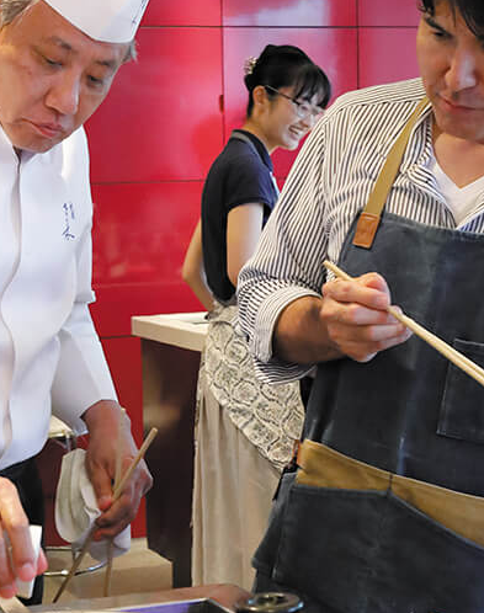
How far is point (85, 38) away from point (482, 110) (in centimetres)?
53

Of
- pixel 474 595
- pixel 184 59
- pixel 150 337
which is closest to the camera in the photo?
pixel 474 595

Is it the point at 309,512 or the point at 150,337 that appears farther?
the point at 150,337

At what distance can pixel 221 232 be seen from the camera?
428 centimetres

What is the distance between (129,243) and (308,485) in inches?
161

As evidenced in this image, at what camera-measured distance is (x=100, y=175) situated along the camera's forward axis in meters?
5.72

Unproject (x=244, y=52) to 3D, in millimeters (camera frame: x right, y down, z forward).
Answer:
(10, -1166, 5946)

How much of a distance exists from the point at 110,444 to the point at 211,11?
433 cm

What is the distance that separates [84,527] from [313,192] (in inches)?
23.0

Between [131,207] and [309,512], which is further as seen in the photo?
[131,207]

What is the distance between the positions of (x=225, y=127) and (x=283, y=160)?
14.3 inches

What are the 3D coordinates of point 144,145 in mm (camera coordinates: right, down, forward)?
(-438, -722, 5791)

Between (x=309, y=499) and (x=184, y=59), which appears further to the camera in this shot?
(x=184, y=59)

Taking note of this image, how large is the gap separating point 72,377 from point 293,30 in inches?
170

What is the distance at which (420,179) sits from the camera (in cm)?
176

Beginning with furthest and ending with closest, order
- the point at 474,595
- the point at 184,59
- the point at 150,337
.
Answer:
the point at 184,59 > the point at 150,337 > the point at 474,595

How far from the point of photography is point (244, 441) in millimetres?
3979

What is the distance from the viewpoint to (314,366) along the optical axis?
6.41 ft

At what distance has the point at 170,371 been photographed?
15.7 ft

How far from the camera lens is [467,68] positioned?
1.66 metres

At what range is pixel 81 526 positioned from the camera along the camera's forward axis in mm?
1757

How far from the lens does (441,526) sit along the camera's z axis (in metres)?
1.67

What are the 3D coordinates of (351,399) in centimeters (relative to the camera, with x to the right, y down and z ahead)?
(15, 13, 176)
